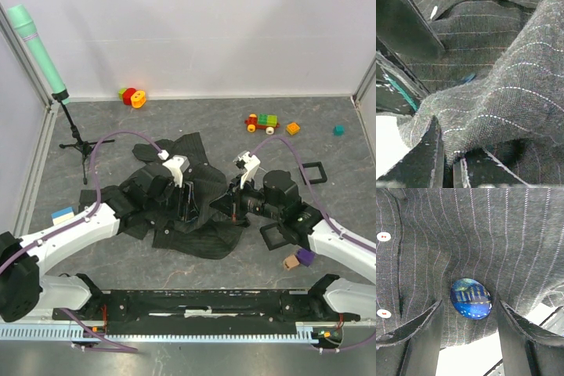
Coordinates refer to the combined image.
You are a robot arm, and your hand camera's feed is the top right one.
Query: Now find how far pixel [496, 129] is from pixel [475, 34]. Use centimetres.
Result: A straight line from pixel [475, 34] to pixel [496, 129] would be 14.3 cm long.
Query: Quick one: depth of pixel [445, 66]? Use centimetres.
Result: Measured from the camera, pixel [445, 66] is 24.4 cm away.
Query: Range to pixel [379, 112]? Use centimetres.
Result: From the lens, pixel [379, 112] is about 18.7 cm away.
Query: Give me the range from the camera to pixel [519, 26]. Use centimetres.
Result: Relative to the camera, pixel [519, 26] sits at a depth of 24.6 cm.
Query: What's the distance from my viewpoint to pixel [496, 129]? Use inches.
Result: The depth of pixel [496, 129] is 4.5 in.
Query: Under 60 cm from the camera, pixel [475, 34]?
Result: yes
